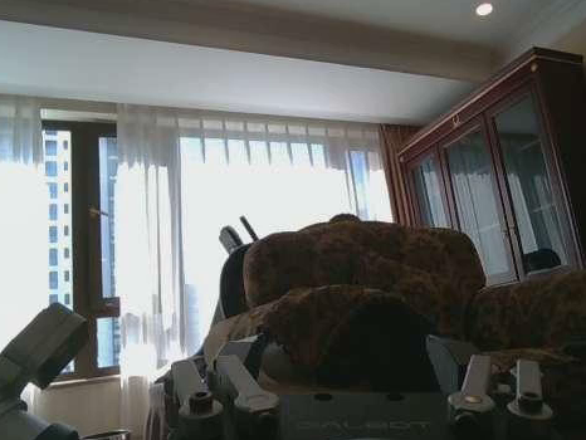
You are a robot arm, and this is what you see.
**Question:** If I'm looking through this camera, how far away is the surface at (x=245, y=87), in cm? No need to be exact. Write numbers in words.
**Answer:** Three hundred twenty-nine centimetres.

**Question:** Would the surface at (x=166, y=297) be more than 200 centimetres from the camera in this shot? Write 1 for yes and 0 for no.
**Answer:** 1

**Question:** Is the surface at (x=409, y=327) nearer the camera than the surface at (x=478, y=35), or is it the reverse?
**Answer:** The surface at (x=409, y=327).

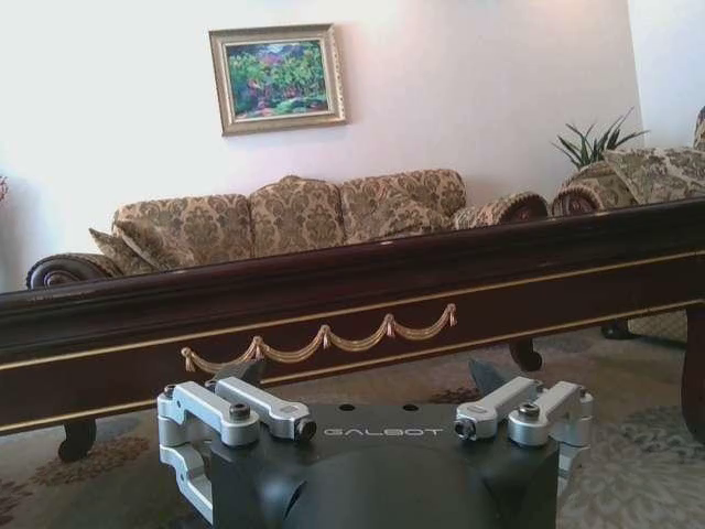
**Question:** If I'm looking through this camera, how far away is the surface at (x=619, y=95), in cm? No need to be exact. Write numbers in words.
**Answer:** Two hundred ninety-four centimetres.

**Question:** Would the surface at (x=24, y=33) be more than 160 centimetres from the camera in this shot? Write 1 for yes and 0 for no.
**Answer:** 1

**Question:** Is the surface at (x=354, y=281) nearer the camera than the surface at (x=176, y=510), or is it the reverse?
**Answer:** The surface at (x=354, y=281).

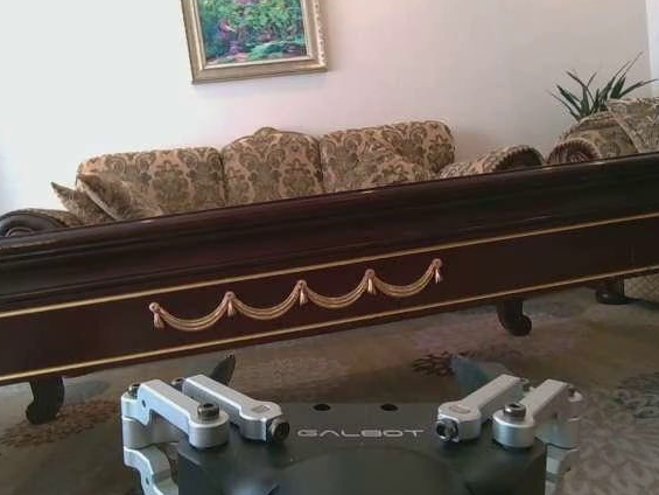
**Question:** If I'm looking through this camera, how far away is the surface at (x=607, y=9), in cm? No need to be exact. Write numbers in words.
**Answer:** Two hundred eighty-eight centimetres.

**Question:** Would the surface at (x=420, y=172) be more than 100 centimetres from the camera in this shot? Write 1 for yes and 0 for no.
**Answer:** 1

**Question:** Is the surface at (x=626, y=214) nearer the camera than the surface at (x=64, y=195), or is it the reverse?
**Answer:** The surface at (x=626, y=214).

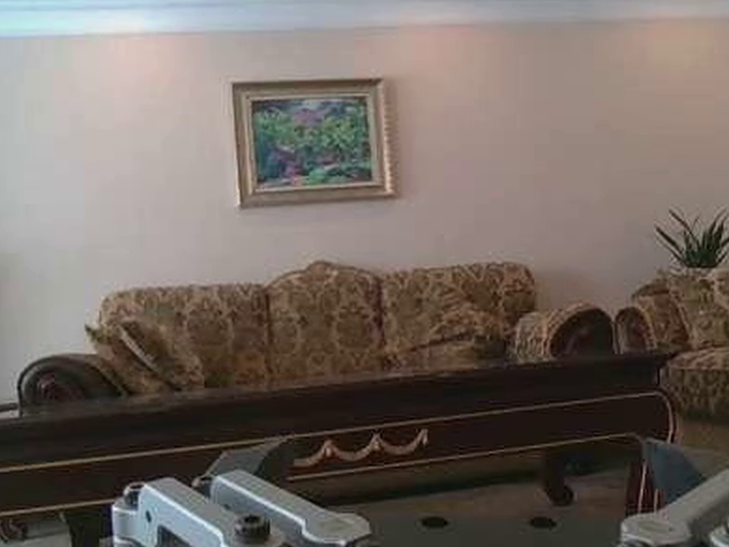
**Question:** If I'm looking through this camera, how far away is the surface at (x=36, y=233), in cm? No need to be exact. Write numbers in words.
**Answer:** Three hundred fifty-four centimetres.

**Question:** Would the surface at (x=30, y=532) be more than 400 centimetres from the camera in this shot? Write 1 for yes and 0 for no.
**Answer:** 0

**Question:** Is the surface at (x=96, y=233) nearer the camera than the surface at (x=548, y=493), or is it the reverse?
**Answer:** The surface at (x=548, y=493).

